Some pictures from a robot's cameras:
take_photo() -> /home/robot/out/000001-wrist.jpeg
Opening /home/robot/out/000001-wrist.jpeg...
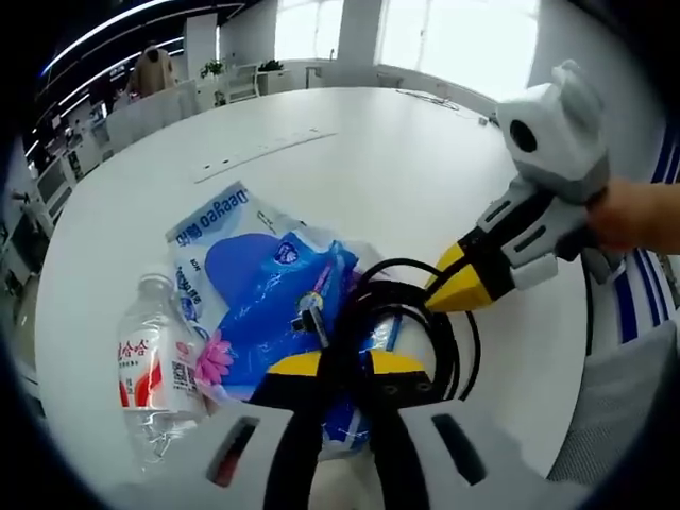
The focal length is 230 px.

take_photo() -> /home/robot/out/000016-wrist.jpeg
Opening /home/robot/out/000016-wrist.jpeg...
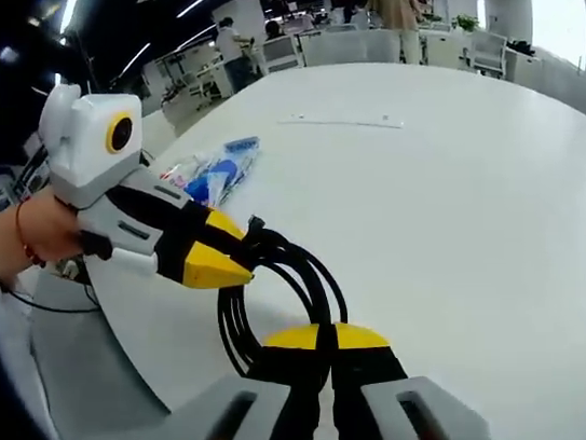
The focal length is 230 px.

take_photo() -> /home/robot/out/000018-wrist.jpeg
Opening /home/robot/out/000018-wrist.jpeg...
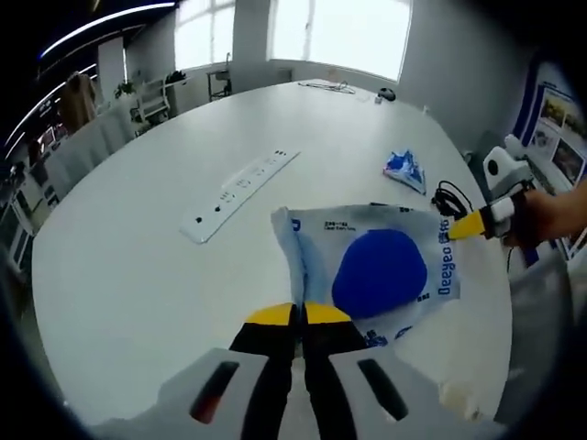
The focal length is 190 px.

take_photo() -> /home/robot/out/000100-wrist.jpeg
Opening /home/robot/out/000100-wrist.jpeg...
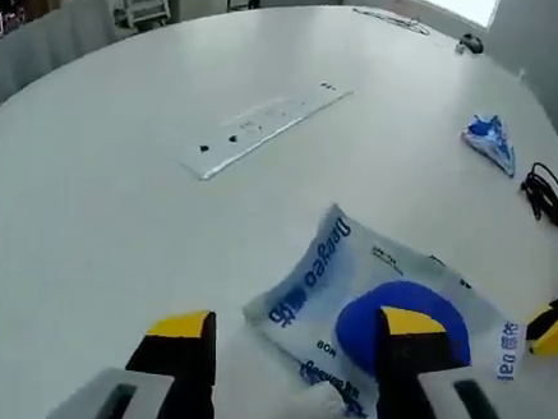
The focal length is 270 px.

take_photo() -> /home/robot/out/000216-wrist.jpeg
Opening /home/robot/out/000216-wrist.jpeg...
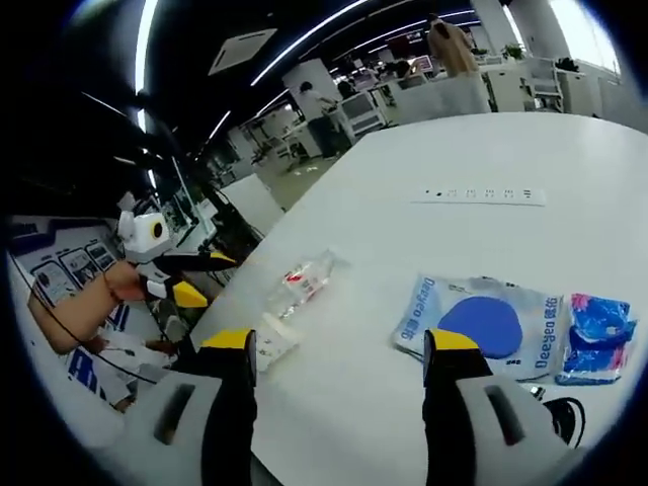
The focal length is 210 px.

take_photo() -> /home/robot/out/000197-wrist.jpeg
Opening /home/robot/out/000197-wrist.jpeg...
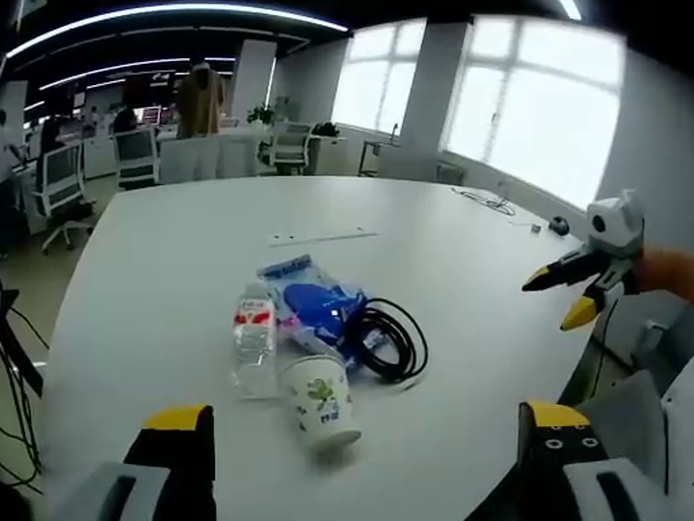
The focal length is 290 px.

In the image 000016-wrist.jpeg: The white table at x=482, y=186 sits 239 millimeters from the camera.
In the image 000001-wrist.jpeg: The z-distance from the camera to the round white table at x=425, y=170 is 348 millimeters.
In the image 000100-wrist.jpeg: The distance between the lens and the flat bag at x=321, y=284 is 174 millimeters.
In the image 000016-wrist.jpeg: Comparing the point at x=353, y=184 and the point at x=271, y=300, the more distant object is the point at x=353, y=184.
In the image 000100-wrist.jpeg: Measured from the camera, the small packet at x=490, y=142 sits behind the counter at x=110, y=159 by 52 millimeters.
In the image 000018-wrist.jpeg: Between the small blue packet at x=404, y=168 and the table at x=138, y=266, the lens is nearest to the table.
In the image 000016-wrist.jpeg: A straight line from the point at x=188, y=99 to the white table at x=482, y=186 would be 5495 millimeters long.
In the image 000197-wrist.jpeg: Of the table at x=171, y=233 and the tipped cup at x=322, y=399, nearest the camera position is the tipped cup.
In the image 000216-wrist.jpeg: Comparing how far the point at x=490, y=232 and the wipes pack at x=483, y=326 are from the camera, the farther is the point at x=490, y=232.
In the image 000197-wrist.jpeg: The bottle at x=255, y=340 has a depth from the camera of 291 millimeters.
